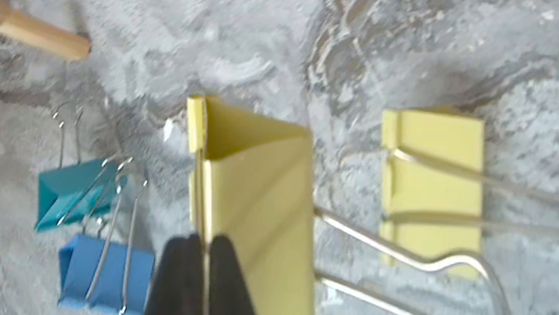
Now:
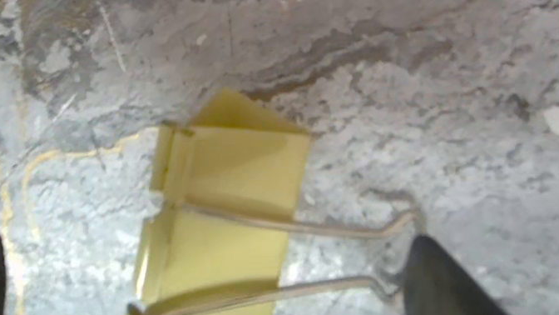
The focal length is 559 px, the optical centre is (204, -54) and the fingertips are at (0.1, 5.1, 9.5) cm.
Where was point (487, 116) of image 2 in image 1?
out of view
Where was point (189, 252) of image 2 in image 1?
[411, 185]
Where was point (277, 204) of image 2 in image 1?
[466, 163]
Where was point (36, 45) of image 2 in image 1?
[335, 87]
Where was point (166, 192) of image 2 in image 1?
[389, 146]
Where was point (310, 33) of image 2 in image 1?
[491, 65]
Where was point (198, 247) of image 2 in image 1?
[415, 185]
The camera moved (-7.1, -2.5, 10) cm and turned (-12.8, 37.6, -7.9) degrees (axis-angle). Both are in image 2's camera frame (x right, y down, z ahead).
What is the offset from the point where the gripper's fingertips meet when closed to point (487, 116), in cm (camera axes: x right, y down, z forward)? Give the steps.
Same point in image 1: out of view, so can't triangulate
Depth ≈ 12.9 cm
Right of the camera ≈ 6.6 cm
Down from the camera ≈ 3.7 cm
From the fingertips = (right, down, depth) - fingertips = (6.6, 3.7, 12.9) - (0.1, 5.1, 9.5) = (6.5, -1.4, 3.4) cm
Would the fingertips close on that exact spot? no
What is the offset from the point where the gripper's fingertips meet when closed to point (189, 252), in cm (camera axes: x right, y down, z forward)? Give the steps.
Same point in image 1: (411, 185)
Lens distortion: small
With the camera's turn undone = (411, 185) rotated by (12.8, -37.6, 7.9) degrees = (4, 43)
Shift in y = 43 - 252 = -209 px
Pixels from centre = 43 - (-54) = 97 px
Depth = (focal length * move down - pixels from centre * move ahead) / shift = (559 * (-2.5) - 97 * 10) / (-209) = (-1397.5 - 970) / (-209) = -2367.5 / (-209) = 11.3 cm
Right of the camera ≈ -0.3 cm
Down from the camera ≈ 5.8 cm
From the fingertips = (right, down, depth) - fingertips = (-0.3, 5.8, 11.3) - (0.1, 5.1, 9.5) = (-0.4, 0.7, 1.8) cm
Would the fingertips close on that exact spot? maybe
